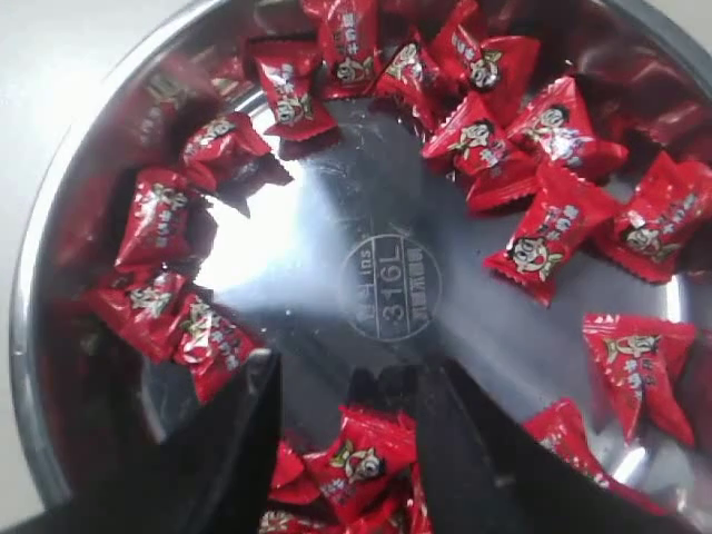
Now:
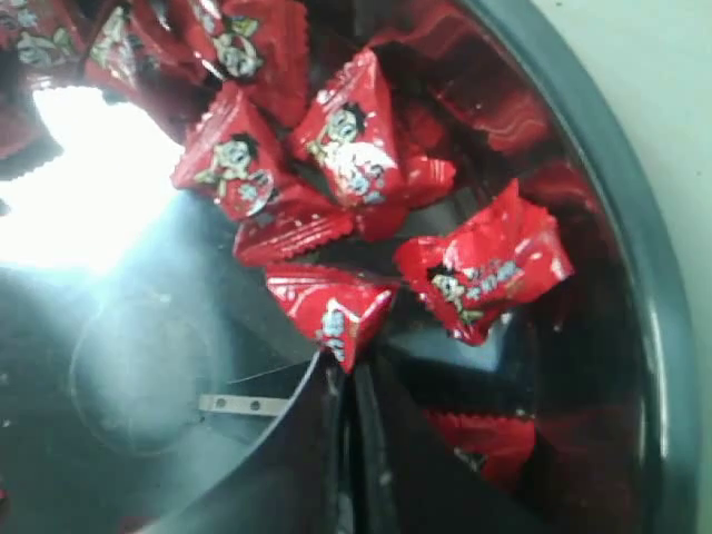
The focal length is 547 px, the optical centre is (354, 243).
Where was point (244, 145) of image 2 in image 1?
[484, 125]
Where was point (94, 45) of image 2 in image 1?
[390, 66]
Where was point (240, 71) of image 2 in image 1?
[484, 83]
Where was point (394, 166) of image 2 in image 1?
[590, 140]
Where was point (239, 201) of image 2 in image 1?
[479, 161]
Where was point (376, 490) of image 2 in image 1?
on the gripper
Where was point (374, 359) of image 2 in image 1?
on the gripper
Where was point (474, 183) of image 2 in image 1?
[639, 163]
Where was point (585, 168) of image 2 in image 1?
out of view
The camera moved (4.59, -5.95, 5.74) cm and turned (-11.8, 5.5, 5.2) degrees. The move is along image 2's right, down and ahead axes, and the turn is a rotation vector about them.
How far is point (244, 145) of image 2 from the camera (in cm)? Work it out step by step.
Same point in image 1: (484, 125)
Lens distortion: small
Corrected for the turn = (484, 125) rotated by (11.8, -5.5, -5.2) degrees = (420, -7)
Disparity in x = 420 − 244 = 176 px
Pixels from centre = 420 − 354 = 66 px
Depth = (focal length × move right − pixels from centre × move ahead) / disparity = (547 × 4.59 − 66 × 5.74) / 176 = (2510.73 − 378.84) / 176 = 2131.89 / 176 = 12.1 cm
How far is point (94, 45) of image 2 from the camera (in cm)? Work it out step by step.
Same point in image 1: (390, 66)
Lens distortion: small
Corrected for the turn = (390, 66) rotated by (11.8, -5.5, -5.2) degrees = (315, -70)
Disparity in x = 315 − 94 = 221 px
Pixels from centre = 315 − 354 = -39 px
Depth = (focal length × move right − pixels from centre × move ahead) / disparity = (547 × 4.59 − (-39) × 5.74) / 221 = (2510.73 − (-223.86)) / 221 = 2734.59 / 221 = 12.4 cm
